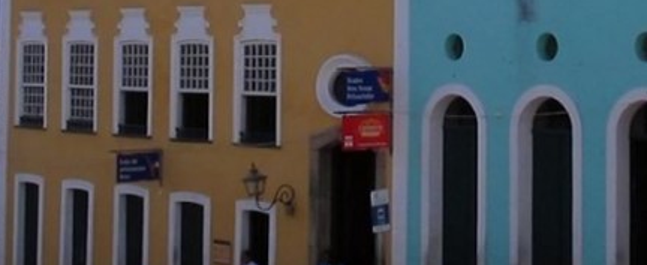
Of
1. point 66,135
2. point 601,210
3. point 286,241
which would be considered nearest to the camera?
point 601,210

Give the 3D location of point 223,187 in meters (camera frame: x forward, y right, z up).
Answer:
(22.87, -1.20, -0.67)

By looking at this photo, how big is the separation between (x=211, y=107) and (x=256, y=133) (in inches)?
32.0

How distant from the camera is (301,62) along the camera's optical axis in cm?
2161

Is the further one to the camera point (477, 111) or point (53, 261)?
point (53, 261)

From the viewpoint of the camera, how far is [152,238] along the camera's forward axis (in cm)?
2403

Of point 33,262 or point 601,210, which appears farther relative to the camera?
point 33,262

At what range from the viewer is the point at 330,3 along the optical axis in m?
21.1

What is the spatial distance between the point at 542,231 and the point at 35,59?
32.2 ft

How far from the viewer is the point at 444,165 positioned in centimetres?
2009

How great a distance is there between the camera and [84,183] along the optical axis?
83.0 ft

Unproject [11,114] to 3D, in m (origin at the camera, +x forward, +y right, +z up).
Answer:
(26.96, -4.43, 0.25)

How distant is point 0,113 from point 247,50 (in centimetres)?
598

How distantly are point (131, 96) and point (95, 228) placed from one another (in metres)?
1.86

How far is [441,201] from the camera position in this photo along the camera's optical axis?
65.8 ft

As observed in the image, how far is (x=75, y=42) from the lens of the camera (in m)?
25.4

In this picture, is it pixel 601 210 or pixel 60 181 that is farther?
pixel 60 181

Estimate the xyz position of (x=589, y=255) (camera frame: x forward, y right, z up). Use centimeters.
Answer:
(1849, 258, -119)

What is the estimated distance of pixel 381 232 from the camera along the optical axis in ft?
66.0

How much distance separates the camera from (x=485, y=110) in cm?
1944

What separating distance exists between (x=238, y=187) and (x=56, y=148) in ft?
14.1

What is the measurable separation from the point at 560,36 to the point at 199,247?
6.51 m

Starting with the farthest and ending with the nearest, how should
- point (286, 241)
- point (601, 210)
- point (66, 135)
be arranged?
point (66, 135), point (286, 241), point (601, 210)
